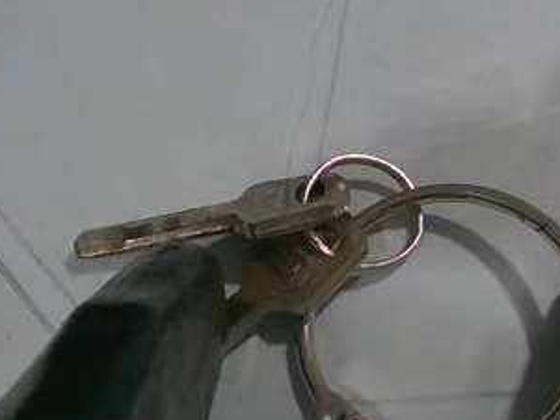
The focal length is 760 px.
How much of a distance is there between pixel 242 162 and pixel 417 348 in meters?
0.045

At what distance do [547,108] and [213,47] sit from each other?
6.3 centimetres

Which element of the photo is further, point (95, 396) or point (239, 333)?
point (239, 333)

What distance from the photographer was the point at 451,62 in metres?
0.135

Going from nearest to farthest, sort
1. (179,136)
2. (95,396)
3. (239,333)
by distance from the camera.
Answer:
(95,396) < (239,333) < (179,136)

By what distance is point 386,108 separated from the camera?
13.1cm

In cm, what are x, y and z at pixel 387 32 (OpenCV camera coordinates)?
(2.0, -3.3, 14.1)

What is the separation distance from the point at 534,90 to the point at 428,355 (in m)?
0.053

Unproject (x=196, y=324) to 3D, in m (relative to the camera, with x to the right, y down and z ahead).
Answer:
(-0.010, 0.013, 0.089)

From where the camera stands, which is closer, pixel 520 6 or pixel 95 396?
pixel 95 396

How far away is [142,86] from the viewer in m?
0.142

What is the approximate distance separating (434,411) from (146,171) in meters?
0.063

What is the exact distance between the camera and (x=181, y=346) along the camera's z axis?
8.2cm

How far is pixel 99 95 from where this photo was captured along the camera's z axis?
0.466 ft

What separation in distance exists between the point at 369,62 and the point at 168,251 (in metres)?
0.059

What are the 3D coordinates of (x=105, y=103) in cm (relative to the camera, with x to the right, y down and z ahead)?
(-3.1, -1.9, 14.1)

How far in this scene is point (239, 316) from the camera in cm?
10.8

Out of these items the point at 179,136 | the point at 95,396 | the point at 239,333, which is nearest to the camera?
the point at 95,396

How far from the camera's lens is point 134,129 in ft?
0.448

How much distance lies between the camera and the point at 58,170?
0.133m

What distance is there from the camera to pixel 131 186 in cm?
12.9

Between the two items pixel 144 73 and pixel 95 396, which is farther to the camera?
pixel 144 73
